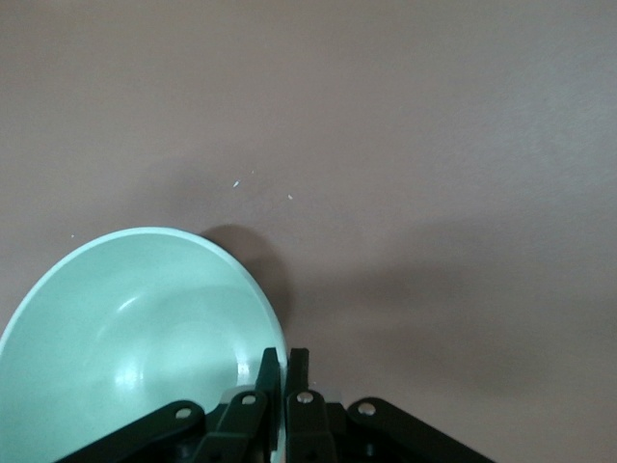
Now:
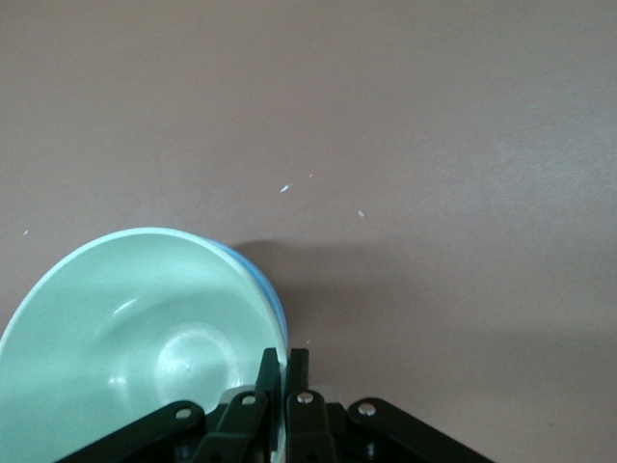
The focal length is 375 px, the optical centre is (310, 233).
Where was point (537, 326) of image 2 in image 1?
[425, 268]
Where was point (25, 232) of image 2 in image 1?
[71, 232]
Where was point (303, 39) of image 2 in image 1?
[235, 61]
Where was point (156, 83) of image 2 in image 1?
[140, 110]
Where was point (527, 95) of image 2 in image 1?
[403, 82]
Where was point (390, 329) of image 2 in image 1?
[318, 279]
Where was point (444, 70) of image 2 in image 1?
[339, 71]
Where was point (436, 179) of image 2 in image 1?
[340, 159]
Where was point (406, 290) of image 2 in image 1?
[326, 249]
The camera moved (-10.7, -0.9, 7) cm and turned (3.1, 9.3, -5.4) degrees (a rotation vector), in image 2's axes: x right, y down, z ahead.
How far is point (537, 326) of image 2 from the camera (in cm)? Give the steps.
In image 1: (425, 268)
Lens distortion: small
With the camera's turn undone = (425, 268) rotated by (-3.1, -9.3, 5.4) degrees = (357, 295)
Disparity in x = 357 - 537 = -180 px
Pixels from centre = 357 - 310 = 47 px
Depth = (focal length * move right - pixels from centre * move ahead) / disparity = (375 * (-10.7) - 47 * 7) / (-180) = (-4012.5 - 329) / (-180) = -4341.5 / (-180) = 24.1 cm
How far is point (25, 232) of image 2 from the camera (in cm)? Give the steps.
In image 1: (71, 232)
Lens distortion: small
With the camera's turn undone = (71, 232) rotated by (-3.1, -9.3, 5.4) degrees = (-25, 225)
Disparity in x = -25 - 25 = -50 px
Pixels from centre = -25 - 310 = -335 px
Depth = (focal length * move right - pixels from centre * move ahead) / disparity = (375 * (-10.7) - (-335) * 7) / (-50) = (-4012.5 - (-2345)) / (-50) = -1667.5 / (-50) = 33.4 cm
